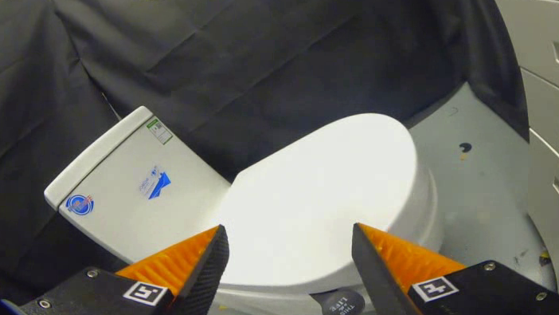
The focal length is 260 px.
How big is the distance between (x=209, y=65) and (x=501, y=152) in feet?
3.85

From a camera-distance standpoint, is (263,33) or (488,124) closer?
(488,124)

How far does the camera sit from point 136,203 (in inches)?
17.58

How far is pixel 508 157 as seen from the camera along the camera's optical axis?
564mm

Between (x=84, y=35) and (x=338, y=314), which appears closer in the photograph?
(x=338, y=314)

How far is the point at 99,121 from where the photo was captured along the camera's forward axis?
41.68 inches

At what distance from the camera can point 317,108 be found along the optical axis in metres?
1.10

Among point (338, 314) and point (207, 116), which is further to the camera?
point (207, 116)

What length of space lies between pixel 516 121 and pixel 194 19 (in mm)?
1342

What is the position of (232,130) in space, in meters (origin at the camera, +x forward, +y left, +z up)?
(1.178, 0.214, 0.138)

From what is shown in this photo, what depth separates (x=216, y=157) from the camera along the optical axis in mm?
1256

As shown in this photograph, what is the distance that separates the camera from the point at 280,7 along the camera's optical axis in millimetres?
878

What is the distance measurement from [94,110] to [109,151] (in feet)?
2.88

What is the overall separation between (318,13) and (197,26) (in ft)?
1.72

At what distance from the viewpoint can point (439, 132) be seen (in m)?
0.86

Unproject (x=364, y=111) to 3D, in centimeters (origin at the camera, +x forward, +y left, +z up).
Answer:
(109.3, -37.5, 22.7)

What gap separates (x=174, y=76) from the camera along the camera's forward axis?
1059 millimetres
